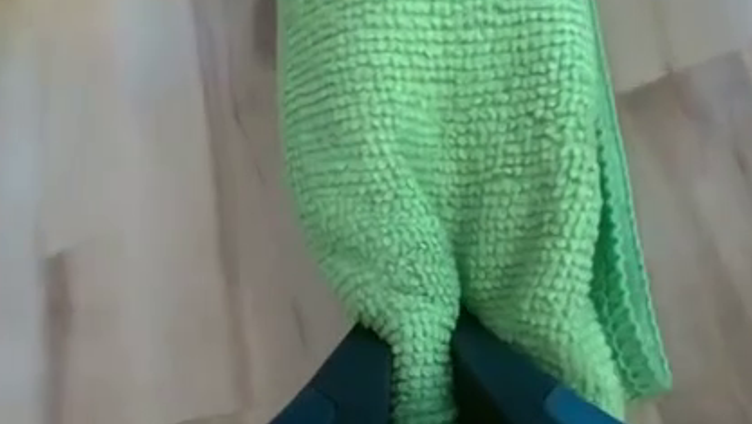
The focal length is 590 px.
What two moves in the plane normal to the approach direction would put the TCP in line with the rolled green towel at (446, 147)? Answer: right 0.4 centimeters; up 3.6 centimeters
